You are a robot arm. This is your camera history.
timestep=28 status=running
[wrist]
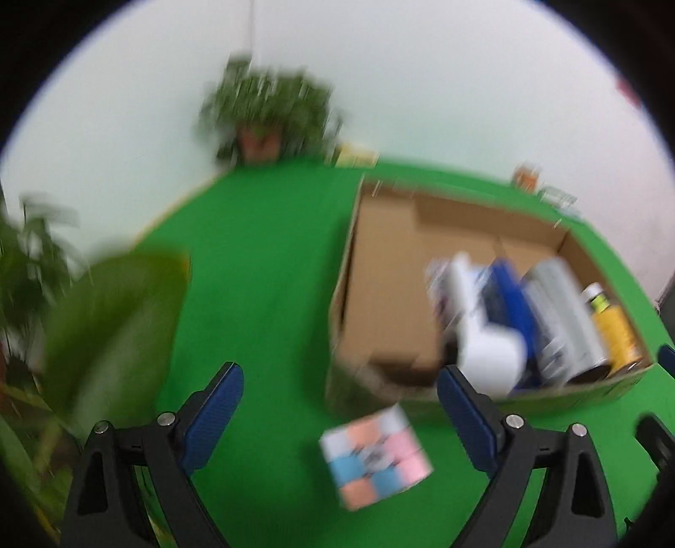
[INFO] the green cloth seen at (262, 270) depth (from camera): 363 millimeters
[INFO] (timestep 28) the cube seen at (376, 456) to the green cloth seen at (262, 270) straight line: 295 millimeters
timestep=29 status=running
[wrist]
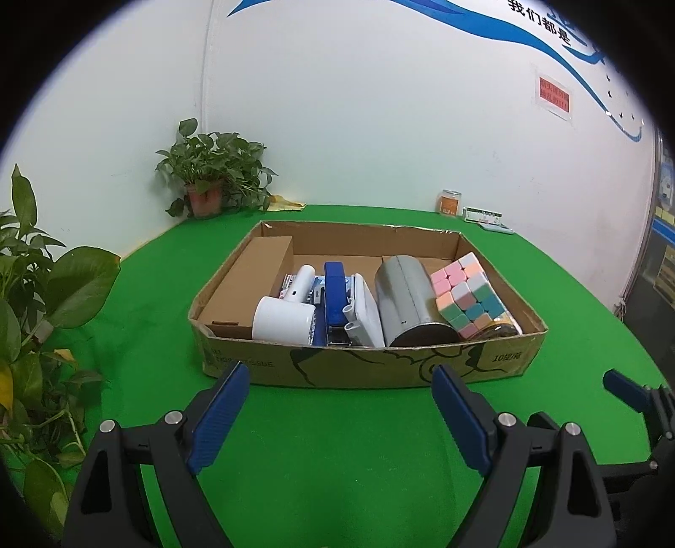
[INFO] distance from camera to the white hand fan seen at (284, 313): 259 millimeters
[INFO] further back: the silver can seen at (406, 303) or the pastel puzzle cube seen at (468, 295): The silver can
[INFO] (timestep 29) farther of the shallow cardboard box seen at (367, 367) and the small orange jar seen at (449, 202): The small orange jar
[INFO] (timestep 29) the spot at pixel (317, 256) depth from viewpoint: 573 millimeters
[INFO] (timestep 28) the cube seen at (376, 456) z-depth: 131 millimeters
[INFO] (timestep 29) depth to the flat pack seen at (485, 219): 933 millimeters
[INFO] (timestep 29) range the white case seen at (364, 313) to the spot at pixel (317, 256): 337 millimeters
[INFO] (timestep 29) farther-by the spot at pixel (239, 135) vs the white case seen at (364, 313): 642 millimeters
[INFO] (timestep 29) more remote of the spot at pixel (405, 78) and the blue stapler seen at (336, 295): The spot at pixel (405, 78)
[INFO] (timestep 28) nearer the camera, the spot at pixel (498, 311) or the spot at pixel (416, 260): The spot at pixel (498, 311)
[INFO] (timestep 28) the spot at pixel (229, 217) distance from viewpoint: 499 millimeters
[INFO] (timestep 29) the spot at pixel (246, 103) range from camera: 827 millimeters
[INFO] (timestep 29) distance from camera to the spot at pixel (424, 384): 288 millimeters
